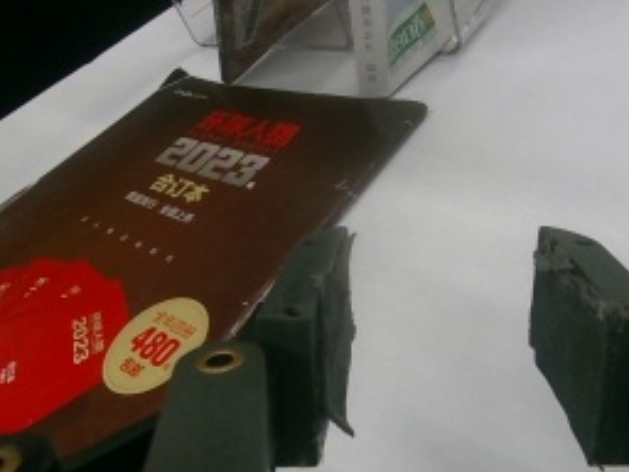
Depth check: which is nearer the camera, the point at (x=249, y=234) or the point at (x=212, y=148)?
a: the point at (x=212, y=148)
b: the point at (x=249, y=234)
-> b
Tell me how far into the scene the point at (x=603, y=409) sits, measured from the camera.
a: 68 mm
b: 38 mm
-> a
Distance, the point at (x=249, y=234) to the point at (x=603, y=409)?
a: 191 mm
b: 118 mm
c: 307 mm
-> a
Range to the point at (x=522, y=148)?
a: 146 mm
b: 223 mm
c: 96 mm
-> b
Say the depth of the point at (x=99, y=129).
a: 389 mm
b: 197 mm
-> a
How far do you reckon the point at (x=364, y=156) is from the point at (x=79, y=274)?
a: 312 mm
b: 145 mm
c: 212 mm
-> b
Guess how far the point at (x=364, y=156) is from the lens.
a: 254 mm
b: 408 mm
-> a
If you stretched a string from the point at (x=522, y=148) straight to the point at (x=99, y=129), how long would it be?
a: 560 mm
b: 290 mm
c: 1079 mm
-> b
